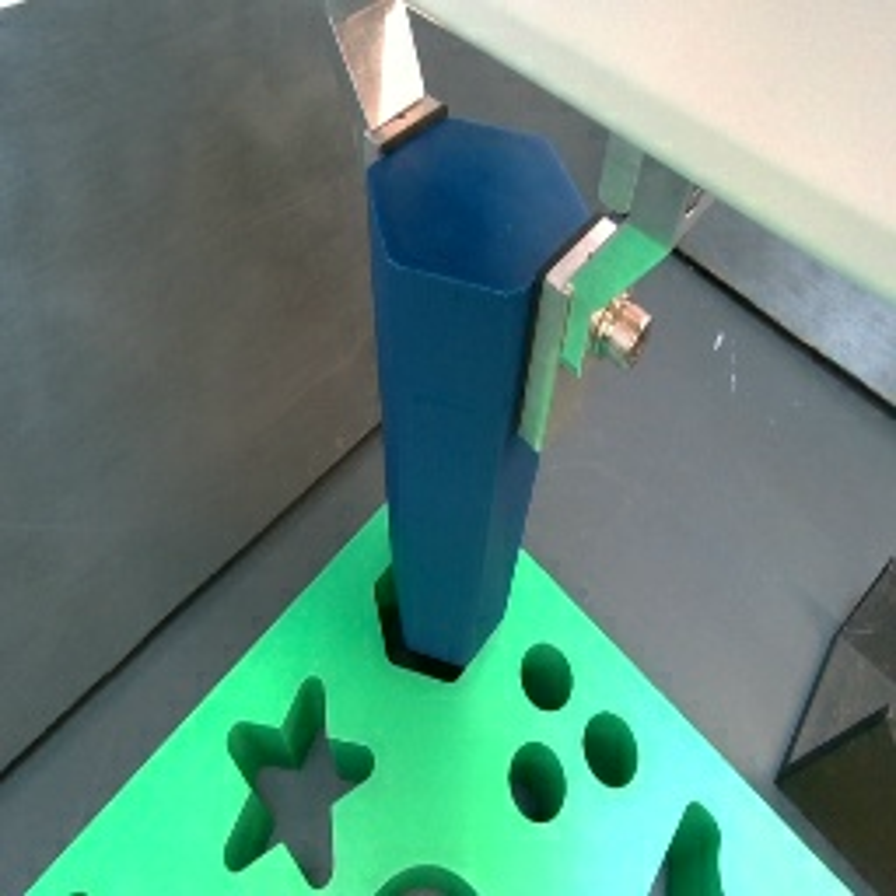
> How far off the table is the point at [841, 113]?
Its height is 9.5 inches.
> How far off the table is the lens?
The camera is at 10.6 inches.
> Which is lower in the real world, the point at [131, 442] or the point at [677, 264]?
It's the point at [677, 264].
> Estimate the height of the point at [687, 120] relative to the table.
Its height is 9.3 inches.
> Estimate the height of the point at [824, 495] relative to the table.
Its height is 0.0 inches.
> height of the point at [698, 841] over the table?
It's 1.4 inches up.
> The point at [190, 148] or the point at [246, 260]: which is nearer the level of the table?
It's the point at [246, 260].
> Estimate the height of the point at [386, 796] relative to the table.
It's 2.0 inches up.
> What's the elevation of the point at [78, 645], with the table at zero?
It's 0.7 inches up.
